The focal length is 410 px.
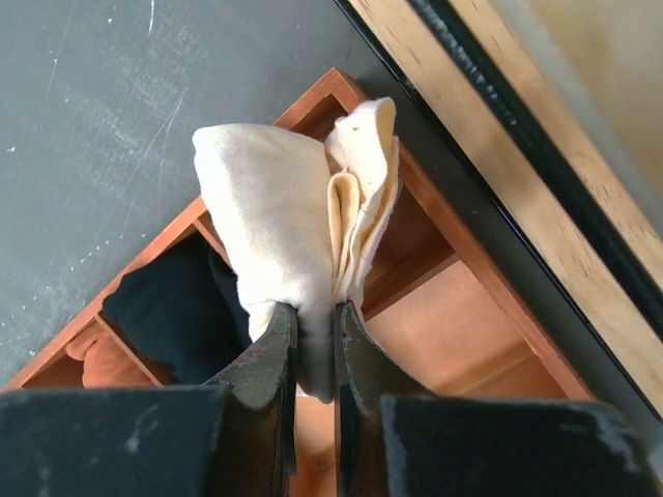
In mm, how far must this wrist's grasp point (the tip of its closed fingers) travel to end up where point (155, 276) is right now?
91

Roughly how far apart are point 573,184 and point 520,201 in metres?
0.022

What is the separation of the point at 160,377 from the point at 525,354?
0.191 metres

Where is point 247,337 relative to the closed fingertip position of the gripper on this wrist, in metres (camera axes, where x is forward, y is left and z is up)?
(0.049, 0.038, -0.021)

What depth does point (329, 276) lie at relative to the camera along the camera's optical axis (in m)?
0.131

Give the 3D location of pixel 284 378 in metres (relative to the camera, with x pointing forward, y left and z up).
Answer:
(0.081, 0.009, -0.025)

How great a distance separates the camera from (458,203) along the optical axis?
19.9cm

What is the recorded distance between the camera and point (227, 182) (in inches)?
5.31

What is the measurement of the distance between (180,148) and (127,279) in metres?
0.077

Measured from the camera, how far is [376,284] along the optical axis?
8.24 inches

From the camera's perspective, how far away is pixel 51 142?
0.238 metres

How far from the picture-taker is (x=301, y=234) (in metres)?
0.134

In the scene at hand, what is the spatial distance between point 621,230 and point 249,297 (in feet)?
0.523

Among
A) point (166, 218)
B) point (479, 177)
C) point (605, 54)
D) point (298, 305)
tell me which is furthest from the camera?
point (166, 218)

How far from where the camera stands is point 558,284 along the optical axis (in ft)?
0.646

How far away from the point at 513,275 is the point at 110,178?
23.2 centimetres

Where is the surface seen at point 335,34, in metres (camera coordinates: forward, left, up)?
(0.189, -0.002, 0.102)

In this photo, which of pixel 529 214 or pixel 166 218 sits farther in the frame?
pixel 166 218

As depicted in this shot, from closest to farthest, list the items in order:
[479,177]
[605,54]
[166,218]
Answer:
1. [605,54]
2. [479,177]
3. [166,218]

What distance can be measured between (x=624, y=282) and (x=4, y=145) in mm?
347

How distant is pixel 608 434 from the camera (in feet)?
0.106

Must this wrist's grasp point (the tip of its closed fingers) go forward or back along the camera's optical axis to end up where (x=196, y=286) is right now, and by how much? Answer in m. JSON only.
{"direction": "forward", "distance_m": 0.042}

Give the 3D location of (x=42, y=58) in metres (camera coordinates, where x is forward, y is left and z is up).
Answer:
(0.223, 0.160, 0.108)

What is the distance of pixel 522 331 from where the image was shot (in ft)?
0.544

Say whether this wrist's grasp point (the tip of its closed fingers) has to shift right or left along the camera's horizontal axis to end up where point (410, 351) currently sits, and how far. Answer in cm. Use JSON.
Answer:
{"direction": "right", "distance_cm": 4.8}

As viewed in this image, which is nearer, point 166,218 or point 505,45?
point 505,45
